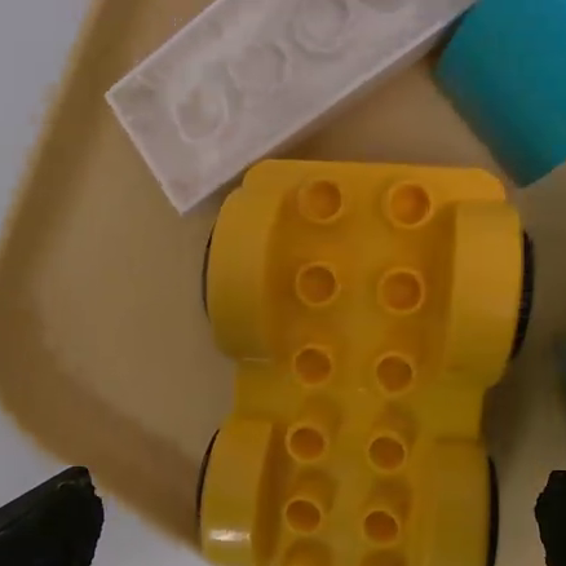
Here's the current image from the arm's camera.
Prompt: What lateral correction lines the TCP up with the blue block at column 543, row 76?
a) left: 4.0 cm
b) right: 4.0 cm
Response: b

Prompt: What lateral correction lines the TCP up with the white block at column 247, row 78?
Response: left: 1.5 cm

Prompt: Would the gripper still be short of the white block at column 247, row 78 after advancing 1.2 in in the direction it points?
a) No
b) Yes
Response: b

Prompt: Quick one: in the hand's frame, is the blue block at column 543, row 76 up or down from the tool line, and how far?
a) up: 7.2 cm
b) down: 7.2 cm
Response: a

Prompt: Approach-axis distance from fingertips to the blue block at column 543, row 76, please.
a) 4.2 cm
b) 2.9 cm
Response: b

